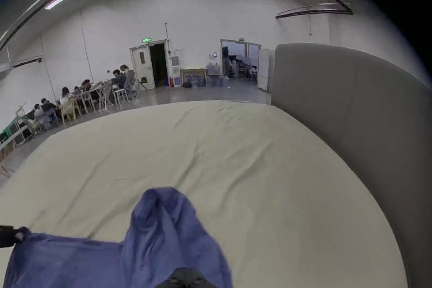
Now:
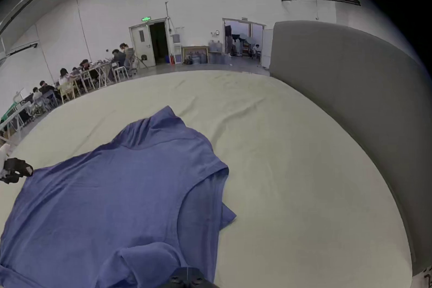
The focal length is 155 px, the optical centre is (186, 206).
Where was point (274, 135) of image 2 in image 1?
[286, 204]
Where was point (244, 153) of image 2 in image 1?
[253, 239]
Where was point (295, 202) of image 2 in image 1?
out of view
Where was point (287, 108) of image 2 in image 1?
[297, 153]
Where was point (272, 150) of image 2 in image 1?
[283, 229]
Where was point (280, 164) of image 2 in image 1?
[290, 251]
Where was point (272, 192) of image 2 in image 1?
out of view
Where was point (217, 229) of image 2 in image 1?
out of view
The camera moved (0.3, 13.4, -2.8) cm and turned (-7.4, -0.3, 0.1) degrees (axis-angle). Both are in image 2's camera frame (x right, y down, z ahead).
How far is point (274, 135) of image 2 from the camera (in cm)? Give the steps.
In image 1: (286, 204)
Lens distortion: too large to triangulate
Depth ≈ 32.8 cm
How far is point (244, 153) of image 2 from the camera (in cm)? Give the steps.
In image 1: (253, 239)
Lens distortion: too large to triangulate
Depth ≈ 29.3 cm
